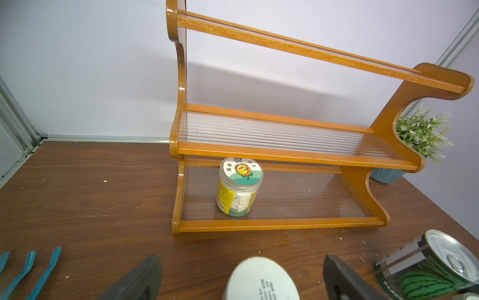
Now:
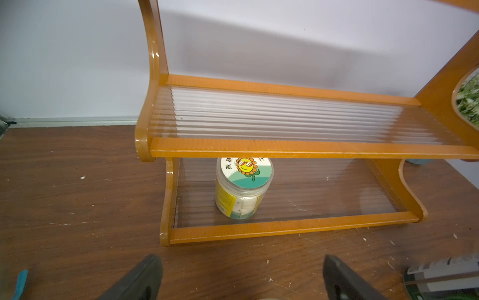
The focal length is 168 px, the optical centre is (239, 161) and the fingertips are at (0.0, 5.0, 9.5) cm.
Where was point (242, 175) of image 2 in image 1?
[239, 176]
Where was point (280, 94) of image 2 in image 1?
[268, 120]
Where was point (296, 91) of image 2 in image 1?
[279, 119]
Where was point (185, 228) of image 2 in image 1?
[192, 220]
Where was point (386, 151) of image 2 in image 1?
[344, 160]
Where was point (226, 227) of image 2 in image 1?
[225, 221]
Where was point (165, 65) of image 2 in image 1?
[185, 97]
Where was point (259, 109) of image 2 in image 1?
[252, 129]
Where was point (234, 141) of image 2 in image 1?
[235, 147]
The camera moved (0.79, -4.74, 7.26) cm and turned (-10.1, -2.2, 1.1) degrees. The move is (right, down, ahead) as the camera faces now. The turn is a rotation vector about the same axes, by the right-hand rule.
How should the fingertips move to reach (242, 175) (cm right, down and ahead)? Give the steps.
In image 1: (239, 176)
Lens distortion: small
Corrected for the turn = (239, 176) rotated by (10.1, 2.2, -1.1) degrees = (245, 146)
Parallax in y = 146 - 175 = -29 px
Pixels from centre = 146 - 161 = -15 px
Depth = (focal length * move down - pixels from centre * move ahead) / parallax = (168 * (-4.74) - (-15) * 7.26) / (-29) = (-796.32 - (-108.9)) / (-29) = -687.42 / (-29) = 23.7 cm
Right of the camera ~ 0.4 cm
Down from the camera ~ 1.8 cm
From the fingertips = (right, down, depth) - fingertips = (0.4, 1.8, 23.7) - (0.0, 5.0, 9.5) = (0.4, -3.2, 14.2) cm
Between the fingers? no
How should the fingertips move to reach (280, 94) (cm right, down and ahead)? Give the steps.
In image 1: (268, 120)
Lens distortion: small
Corrected for the turn = (268, 120) rotated by (10.1, 2.2, -1.1) degrees = (276, 86)
Parallax in y = 86 - 94 = -8 px, too small to triangulate
Estimated depth ~ 27.2 cm
Right of the camera ~ 6.6 cm
Down from the camera ~ -10.1 cm
From the fingertips = (right, down, depth) - fingertips = (6.6, -10.1, 27.2) - (0.0, 5.0, 9.5) = (6.6, -15.1, 17.7) cm
Between the fingers? no
